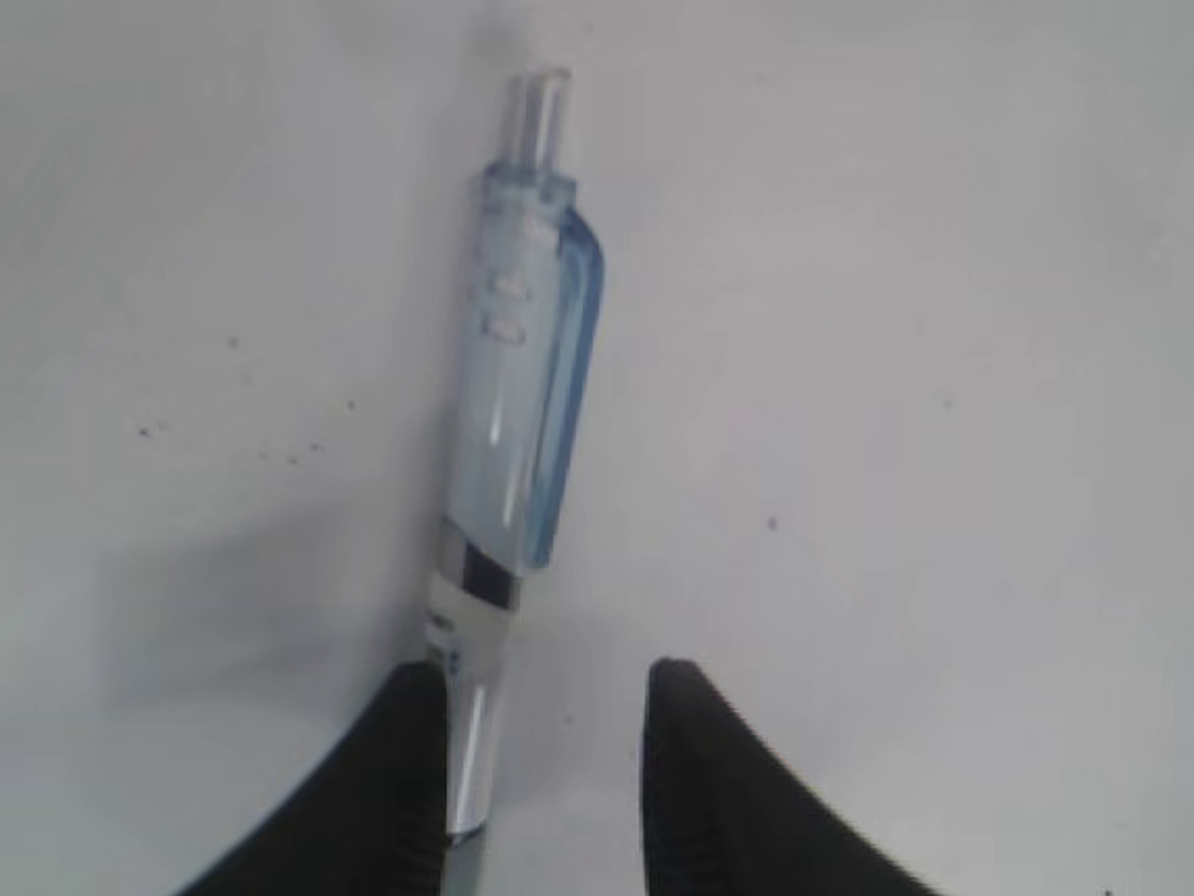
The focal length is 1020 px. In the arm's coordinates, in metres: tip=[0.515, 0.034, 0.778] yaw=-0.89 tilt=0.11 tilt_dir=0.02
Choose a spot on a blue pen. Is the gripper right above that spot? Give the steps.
Blue pen: pixel (529, 333)
Going straight down, the gripper lands at: (534, 666)
Gap right in the picture ≈ -0.001 m
Gap up in the picture ≈ 0.046 m
Picture right, in the arm's axes = (cos(yaw), sin(yaw)) = (cos(-0.89), sin(-0.89)) = (0.629, -0.777)
Picture up, in the arm's axes = (-sin(yaw), cos(yaw)) = (0.777, 0.629)
Move = gap right × picture right + gap up × picture up = -0.001 × (0.629, -0.777) + 0.046 × (0.777, 0.629) = (0.035, 0.030) m
New position = tip + move = (0.515, 0.034) + (0.035, 0.030) = (0.550, 0.064) m
Length of the move = √(0.035² + 0.030²) = 0.046 m
Lined up (within 0.02 m)? 0.046 ≥ 0.02, so no
